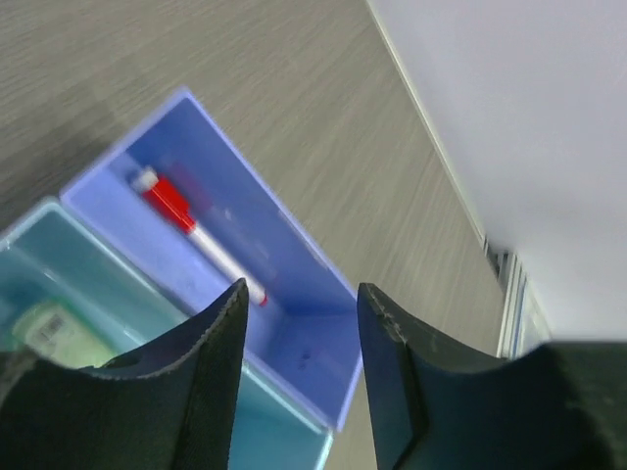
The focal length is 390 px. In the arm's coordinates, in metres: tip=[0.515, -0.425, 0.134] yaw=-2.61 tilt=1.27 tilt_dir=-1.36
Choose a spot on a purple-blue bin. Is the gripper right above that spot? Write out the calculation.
Purple-blue bin: pixel (301, 337)
Going straight down, the gripper lands at: (178, 301)
Error right in the image ~ 0.081 m
Error up in the image ~ -0.020 m
Image right, in the arm's axes = (cos(yaw), sin(yaw)) = (cos(-2.61), sin(-2.61)) = (-0.862, -0.507)
Image up, in the arm's axes = (-sin(yaw), cos(yaw)) = (0.507, -0.862)
Move = error right * image right + error up * image up = 0.081 * (-0.862, -0.507) + (-0.020) * (0.507, -0.862) = (-0.080, -0.024) m
Goal = tip + move = (0.515, -0.425) + (-0.080, -0.024) = (0.435, -0.449) m
Distance to move = sqrt((-0.080)**2 + (-0.024)**2) = 0.084 m
Lined up (within 0.02 m)? 0.084 >= 0.02, so no
